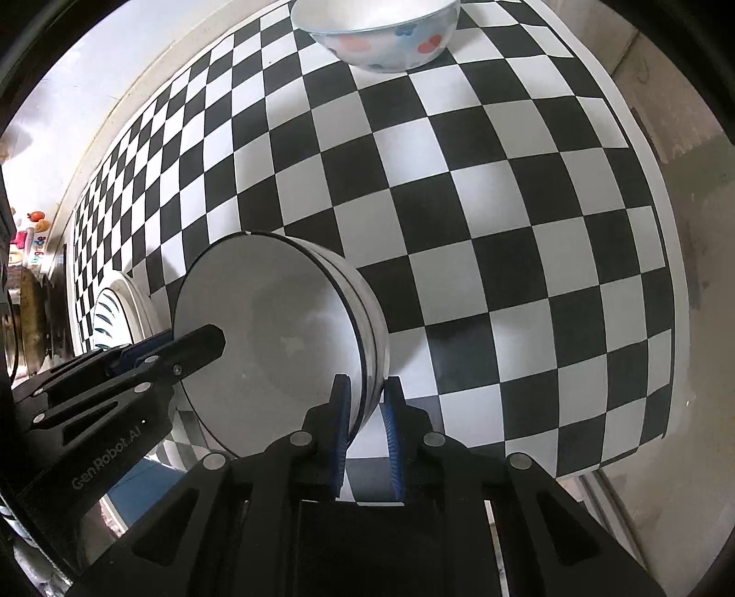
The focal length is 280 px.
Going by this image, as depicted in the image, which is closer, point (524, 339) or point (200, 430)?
point (524, 339)

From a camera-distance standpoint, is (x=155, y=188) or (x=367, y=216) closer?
(x=367, y=216)

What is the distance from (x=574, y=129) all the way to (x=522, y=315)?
0.14 m

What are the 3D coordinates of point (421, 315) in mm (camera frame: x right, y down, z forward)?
(34, 3, 175)

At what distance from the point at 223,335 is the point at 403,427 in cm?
12.4

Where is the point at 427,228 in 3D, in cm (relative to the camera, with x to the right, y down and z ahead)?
(3.8, -5.1, 16.8)

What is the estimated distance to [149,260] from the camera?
25.5cm

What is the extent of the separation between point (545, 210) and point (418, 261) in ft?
0.30

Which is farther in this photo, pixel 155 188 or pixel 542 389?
pixel 155 188

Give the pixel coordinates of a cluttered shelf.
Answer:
(27,239)

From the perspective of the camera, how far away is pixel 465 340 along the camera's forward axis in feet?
0.55

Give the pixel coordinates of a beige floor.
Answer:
(679, 413)

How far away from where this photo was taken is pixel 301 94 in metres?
0.18

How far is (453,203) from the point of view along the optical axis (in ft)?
0.53

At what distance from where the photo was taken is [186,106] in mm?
225

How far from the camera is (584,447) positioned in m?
0.15

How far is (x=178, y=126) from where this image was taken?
23.0cm

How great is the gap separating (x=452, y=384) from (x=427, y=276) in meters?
0.07

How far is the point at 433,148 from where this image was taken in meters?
0.16
